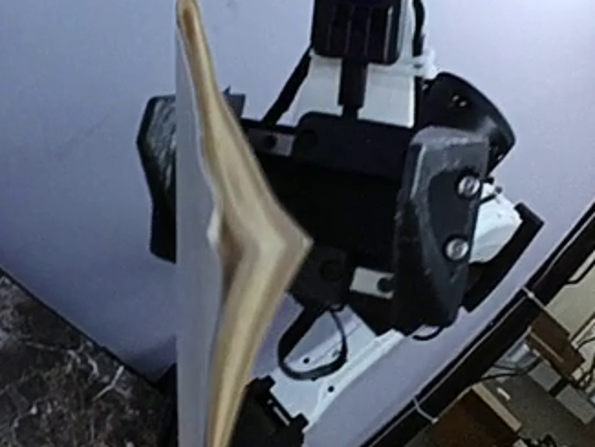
The spot at pixel <227, 149> is at a depth of 86 millimetres.
The estimated depth of the spot at pixel <357, 246> from the camera is 235 millimetres.
The spot at pixel <240, 297> and the spot at pixel <398, 414> differ in depth, and the closer of them is the spot at pixel <240, 297>.
Given the spot at pixel <83, 206> and the spot at pixel <416, 279>, the farther one from the lens is the spot at pixel <83, 206>.
Looking through the camera, the spot at pixel <575, 61> is about 689 millimetres away.
Taking depth into account, the spot at pixel <416, 279> and the spot at pixel <575, 61> are 629 millimetres apart.
